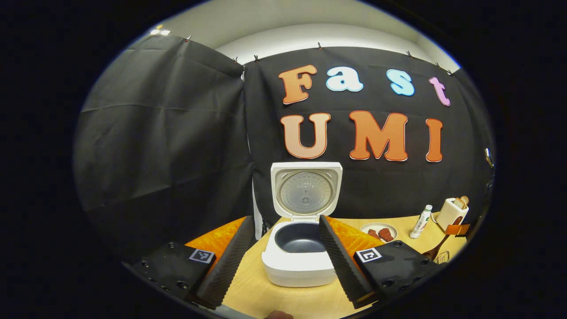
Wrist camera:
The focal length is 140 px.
**Can you tell if the spot at x=299, y=196 is closer to the camera than the spot at x=214, y=244? Write 1 for yes and 0 for no.**
0

**Can you tell if the spot at x=365, y=198 is closer to the camera than the spot at x=187, y=153? Write 1 for yes and 0 for no.**
0

**Can you tell if the spot at x=235, y=228 is closer to the camera than the spot at x=282, y=77? Write 1 for yes and 0 for no.**
1

**The spot at x=399, y=173 is less than 93 centimetres from camera, true? Write 1 for yes and 0 for no.**
1

